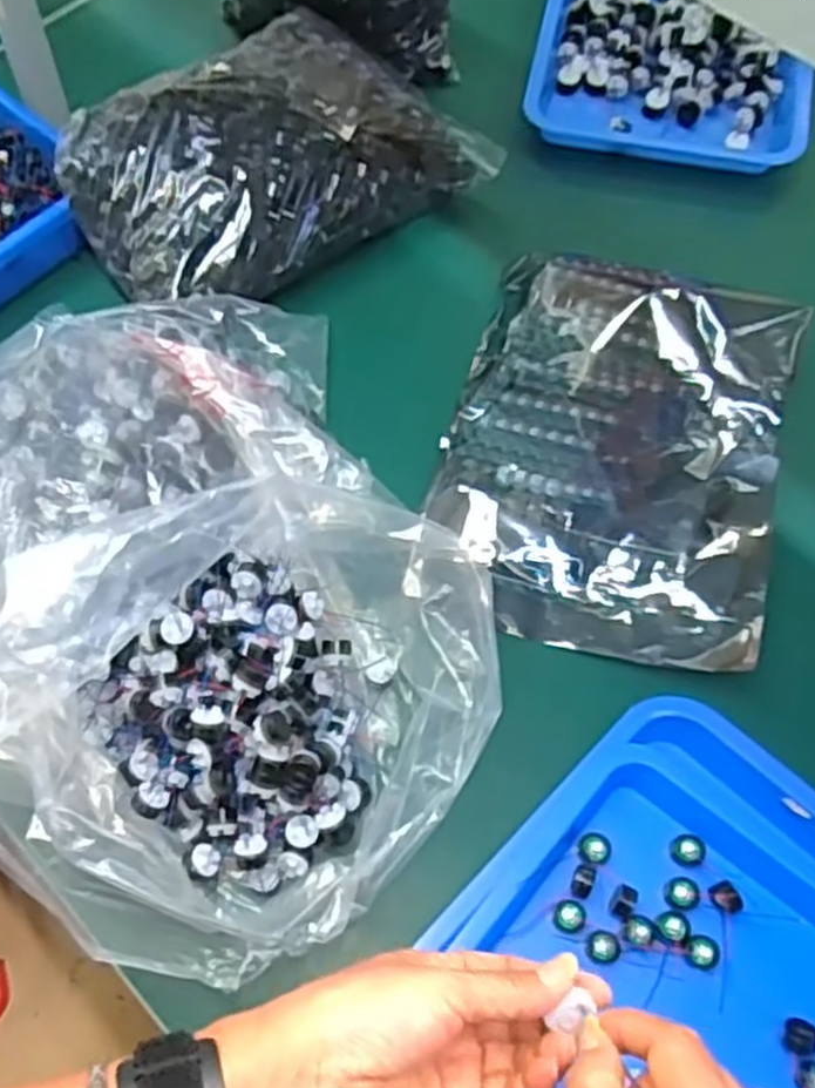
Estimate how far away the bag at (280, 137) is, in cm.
78.9
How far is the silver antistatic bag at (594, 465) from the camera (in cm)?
69.4
